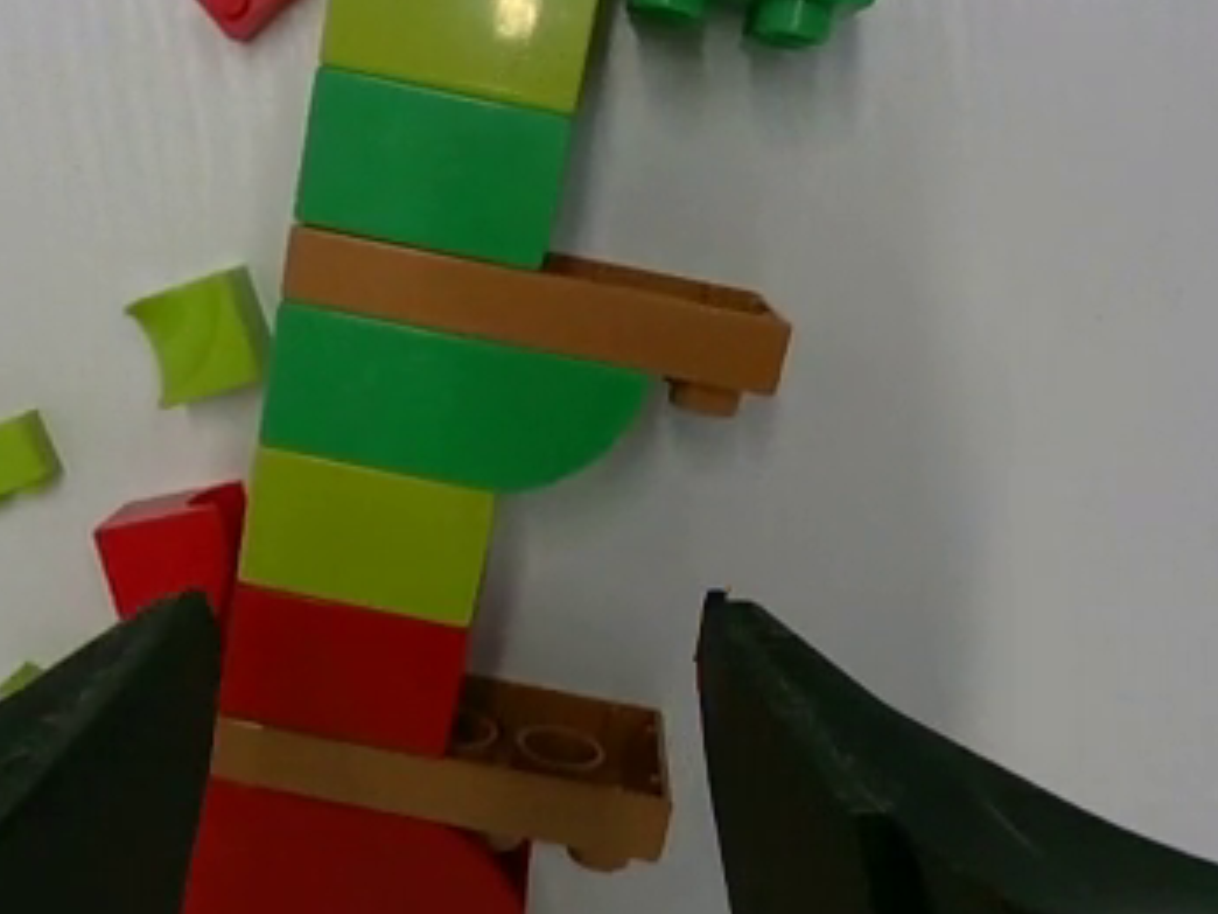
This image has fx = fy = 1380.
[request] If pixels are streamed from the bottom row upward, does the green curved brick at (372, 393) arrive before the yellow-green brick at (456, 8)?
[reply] yes
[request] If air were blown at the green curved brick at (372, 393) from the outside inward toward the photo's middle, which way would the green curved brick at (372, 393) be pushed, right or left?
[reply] right
